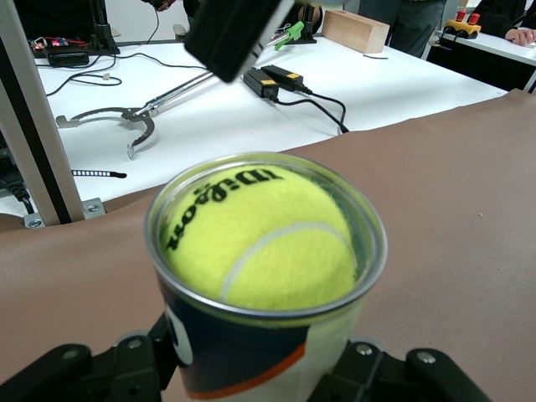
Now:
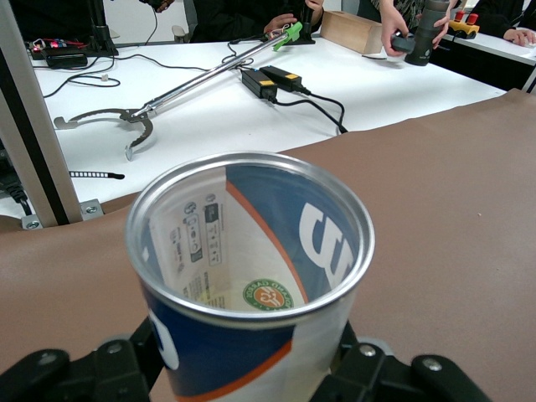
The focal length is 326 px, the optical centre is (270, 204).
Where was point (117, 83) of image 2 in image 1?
[119, 82]
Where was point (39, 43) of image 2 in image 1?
[41, 41]
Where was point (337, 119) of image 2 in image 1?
[339, 118]
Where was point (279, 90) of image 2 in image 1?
[280, 89]
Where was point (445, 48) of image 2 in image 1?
[446, 48]
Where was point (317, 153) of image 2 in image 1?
[319, 153]
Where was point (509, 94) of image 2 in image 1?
[510, 94]
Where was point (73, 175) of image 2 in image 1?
[75, 174]
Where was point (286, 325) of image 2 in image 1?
moved
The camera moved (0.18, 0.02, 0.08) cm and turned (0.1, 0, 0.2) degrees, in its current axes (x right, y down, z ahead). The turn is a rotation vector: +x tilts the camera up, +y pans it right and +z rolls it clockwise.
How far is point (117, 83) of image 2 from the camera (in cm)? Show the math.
Match in image 1: (119, 82)
Lens distortion: small
Corrected for the turn = (119, 82) rotated by (-0.1, 0, -0.2) degrees = (119, 83)
Shift in x = 119 − 117 = 2 px, too small to triangulate
Estimated depth ≈ 71.5 cm
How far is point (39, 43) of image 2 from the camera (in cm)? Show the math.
Match in image 1: (41, 41)
Lens distortion: small
Corrected for the turn = (41, 41) rotated by (-0.1, 0, -0.2) degrees = (41, 43)
Shift in x = 41 − 39 = 2 px, too small to triangulate
Estimated depth ≈ 79.5 cm
